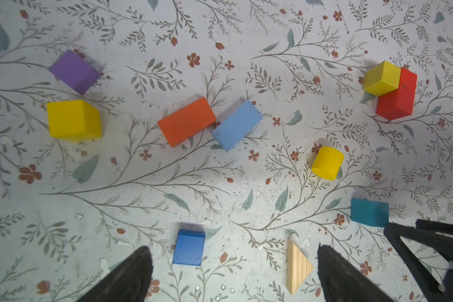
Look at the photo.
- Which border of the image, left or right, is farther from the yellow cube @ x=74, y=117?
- Right
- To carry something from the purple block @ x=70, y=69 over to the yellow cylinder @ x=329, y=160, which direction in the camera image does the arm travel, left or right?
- Right
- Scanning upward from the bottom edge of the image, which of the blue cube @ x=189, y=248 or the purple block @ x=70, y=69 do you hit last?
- The purple block
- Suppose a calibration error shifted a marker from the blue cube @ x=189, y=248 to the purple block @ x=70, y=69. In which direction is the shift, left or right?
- Left
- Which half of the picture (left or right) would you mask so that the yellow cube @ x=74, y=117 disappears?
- Left
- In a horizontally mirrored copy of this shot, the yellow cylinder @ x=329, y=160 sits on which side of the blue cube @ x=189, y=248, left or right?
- Left
